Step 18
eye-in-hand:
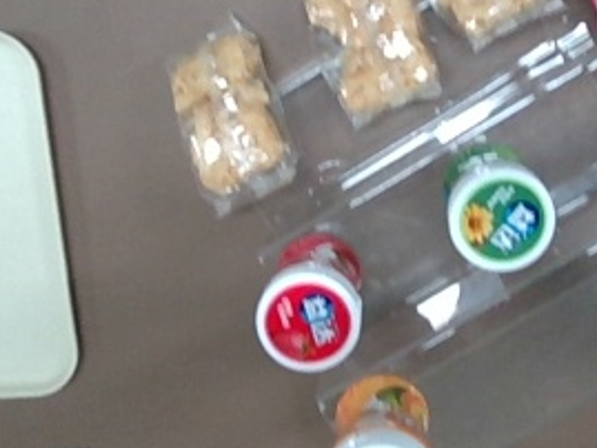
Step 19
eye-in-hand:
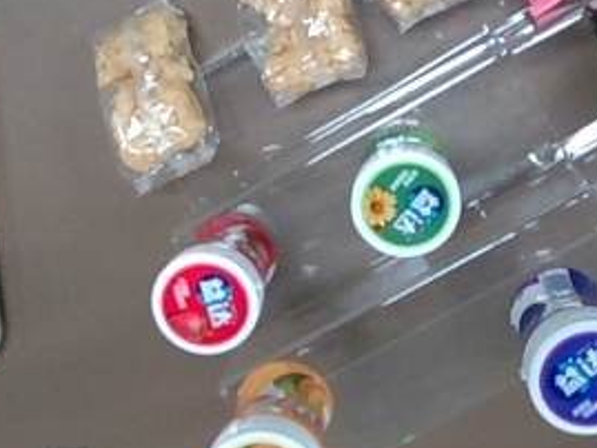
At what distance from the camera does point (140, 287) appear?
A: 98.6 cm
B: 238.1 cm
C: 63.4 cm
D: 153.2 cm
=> C
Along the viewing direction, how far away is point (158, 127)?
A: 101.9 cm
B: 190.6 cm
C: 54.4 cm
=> C
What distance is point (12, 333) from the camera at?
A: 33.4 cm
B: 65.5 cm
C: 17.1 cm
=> B
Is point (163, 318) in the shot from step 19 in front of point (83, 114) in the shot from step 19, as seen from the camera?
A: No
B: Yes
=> B
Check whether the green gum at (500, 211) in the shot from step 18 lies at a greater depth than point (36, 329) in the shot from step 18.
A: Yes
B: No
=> B
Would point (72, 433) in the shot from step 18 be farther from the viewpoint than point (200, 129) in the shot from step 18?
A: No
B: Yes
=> B
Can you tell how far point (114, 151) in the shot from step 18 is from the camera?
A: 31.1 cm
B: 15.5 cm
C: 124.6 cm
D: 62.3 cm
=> D
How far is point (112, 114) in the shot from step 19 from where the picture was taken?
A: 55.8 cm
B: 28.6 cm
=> A
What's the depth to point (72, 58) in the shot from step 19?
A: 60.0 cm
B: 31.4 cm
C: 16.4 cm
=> A
